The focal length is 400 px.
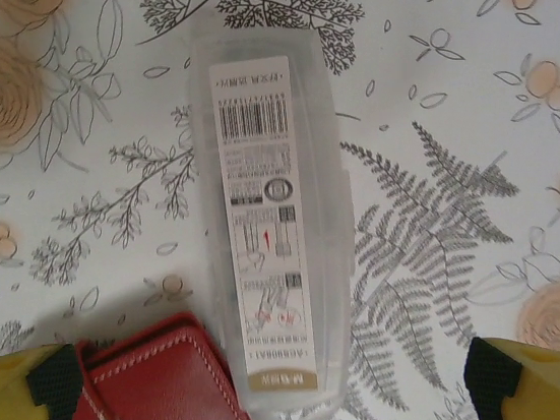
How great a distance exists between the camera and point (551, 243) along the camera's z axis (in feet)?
0.520

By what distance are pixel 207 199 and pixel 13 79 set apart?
0.078 metres

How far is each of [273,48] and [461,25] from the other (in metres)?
0.068

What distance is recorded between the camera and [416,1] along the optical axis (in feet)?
0.452

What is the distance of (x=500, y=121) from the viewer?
148mm

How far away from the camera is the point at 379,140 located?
0.146m

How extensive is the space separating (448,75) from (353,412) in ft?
0.452

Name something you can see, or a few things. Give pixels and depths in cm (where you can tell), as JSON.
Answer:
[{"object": "wallet", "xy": [169, 394], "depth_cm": 13.8}, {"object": "clear labelled case", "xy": [270, 221]}, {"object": "desk", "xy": [448, 118], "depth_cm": 14.6}]

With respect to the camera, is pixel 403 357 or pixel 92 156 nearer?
pixel 92 156

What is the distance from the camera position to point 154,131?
139 millimetres

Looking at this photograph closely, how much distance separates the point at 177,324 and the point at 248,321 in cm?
2.7

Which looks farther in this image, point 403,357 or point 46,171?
point 403,357

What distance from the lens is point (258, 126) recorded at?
121mm

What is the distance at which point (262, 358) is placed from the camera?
13.6cm

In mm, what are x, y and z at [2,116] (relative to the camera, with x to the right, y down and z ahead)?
(-97, -33, 134)

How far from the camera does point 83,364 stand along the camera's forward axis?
0.138m

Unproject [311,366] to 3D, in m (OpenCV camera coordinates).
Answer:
(0.011, 0.053, 0.135)
